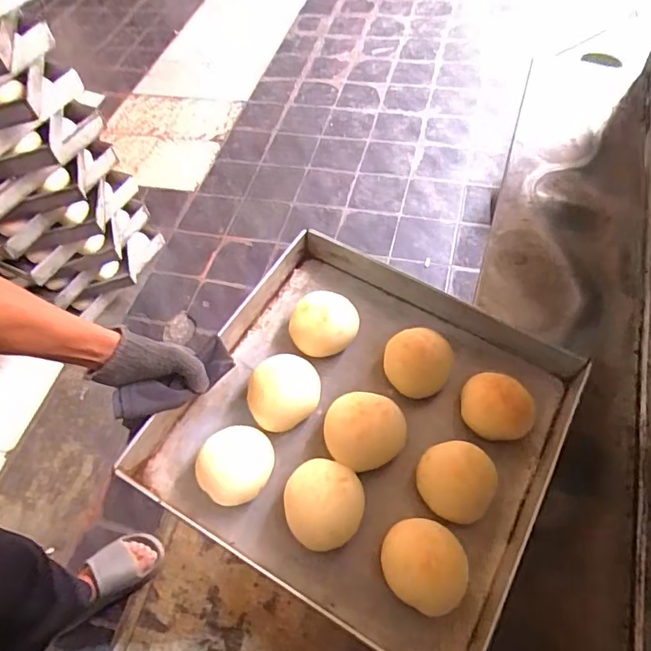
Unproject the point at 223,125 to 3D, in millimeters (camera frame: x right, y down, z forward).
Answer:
(-452, -883, 2254)

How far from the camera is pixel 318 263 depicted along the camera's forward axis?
0.85 m

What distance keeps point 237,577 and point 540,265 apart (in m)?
0.98

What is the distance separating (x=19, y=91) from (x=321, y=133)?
4.186ft

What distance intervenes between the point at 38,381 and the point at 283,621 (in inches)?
40.64

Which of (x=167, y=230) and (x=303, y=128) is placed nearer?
(x=167, y=230)

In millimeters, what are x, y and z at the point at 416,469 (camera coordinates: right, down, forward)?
(117, 186, 658)

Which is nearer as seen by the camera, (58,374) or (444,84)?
(58,374)

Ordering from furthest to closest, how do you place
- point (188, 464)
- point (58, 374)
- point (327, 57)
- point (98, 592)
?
1. point (327, 57)
2. point (58, 374)
3. point (98, 592)
4. point (188, 464)

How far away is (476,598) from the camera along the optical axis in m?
0.59

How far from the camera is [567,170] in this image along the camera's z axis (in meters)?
0.99

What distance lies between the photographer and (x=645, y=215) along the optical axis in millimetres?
941

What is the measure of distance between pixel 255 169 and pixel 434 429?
1.60 m

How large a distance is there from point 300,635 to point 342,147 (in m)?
1.78

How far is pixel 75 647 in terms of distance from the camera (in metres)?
1.22

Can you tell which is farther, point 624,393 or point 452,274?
point 452,274

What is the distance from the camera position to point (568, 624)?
0.58 meters

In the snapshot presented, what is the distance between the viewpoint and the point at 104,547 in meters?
1.25

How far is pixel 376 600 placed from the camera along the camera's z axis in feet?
1.97

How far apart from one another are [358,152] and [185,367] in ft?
5.55

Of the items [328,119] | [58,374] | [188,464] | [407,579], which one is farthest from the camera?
[328,119]

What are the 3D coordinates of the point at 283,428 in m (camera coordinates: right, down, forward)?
(-0.056, 0.139, 0.690)

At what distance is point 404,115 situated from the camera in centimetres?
224.5
